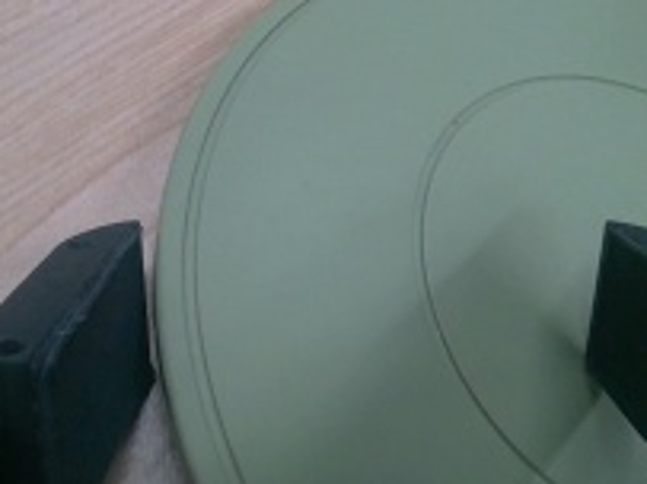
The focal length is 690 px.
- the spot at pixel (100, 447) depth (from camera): 3 inches
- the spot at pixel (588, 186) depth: 5 inches
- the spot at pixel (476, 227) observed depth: 4 inches
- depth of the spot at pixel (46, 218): 4 inches
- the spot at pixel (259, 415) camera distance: 3 inches
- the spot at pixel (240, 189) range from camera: 4 inches
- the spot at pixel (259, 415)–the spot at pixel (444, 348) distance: 1 inch
